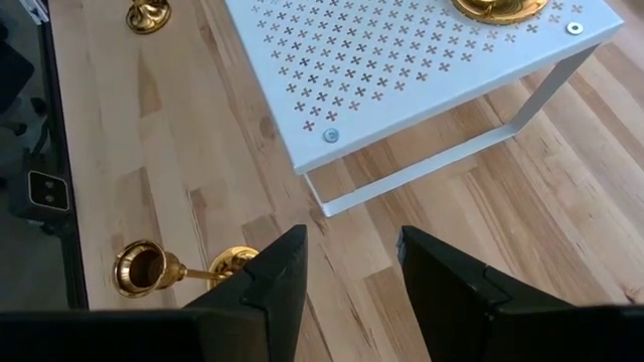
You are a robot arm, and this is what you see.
Determine the axial distance between the fingertips and the candle holder at x=148, y=267. No need to be exact. 3 inches
With depth held fixed, what translation aligns the gripper with the candle holder at x=148, y=267? No need to be exact. left: 5 inches / down: 3 inches
